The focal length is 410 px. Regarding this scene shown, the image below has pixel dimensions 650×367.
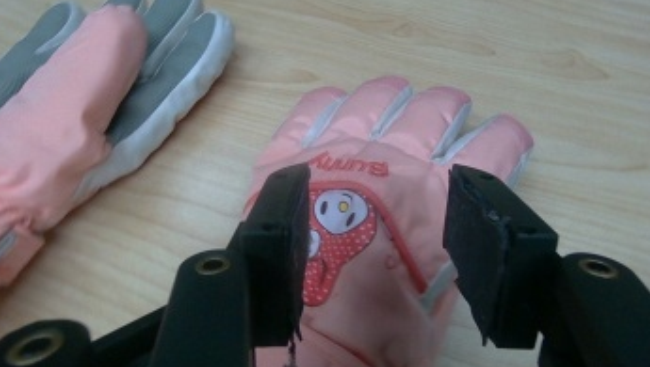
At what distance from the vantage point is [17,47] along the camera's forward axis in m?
0.217

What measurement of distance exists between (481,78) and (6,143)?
23.4cm

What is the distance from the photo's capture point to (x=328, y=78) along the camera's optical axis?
237 millimetres

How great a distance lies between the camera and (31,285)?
178mm

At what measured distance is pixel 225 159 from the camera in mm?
209

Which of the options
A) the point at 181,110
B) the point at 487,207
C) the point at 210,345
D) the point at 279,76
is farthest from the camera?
the point at 279,76

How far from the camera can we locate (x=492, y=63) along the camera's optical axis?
244 millimetres

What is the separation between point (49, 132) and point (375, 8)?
0.662 ft

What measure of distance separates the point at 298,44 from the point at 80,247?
0.162 m

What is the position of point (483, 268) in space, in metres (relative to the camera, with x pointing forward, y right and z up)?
(0.078, 0.031, -0.016)

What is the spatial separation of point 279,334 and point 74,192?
5.56 inches

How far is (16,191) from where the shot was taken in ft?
0.524

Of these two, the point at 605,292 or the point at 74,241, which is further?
the point at 74,241

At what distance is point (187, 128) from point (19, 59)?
0.088m

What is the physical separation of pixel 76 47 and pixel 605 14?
315mm

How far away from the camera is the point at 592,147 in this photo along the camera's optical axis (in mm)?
212

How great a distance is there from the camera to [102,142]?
0.176m

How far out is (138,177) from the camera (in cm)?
20.4

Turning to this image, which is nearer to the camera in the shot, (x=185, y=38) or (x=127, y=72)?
(x=127, y=72)

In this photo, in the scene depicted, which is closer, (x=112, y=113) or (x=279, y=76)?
(x=112, y=113)

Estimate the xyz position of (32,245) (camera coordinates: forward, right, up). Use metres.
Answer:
(0.171, -0.120, -0.026)

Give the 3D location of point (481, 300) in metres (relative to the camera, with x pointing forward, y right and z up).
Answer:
(0.080, 0.031, -0.023)

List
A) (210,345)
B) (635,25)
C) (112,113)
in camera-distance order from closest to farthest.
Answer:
(210,345)
(112,113)
(635,25)
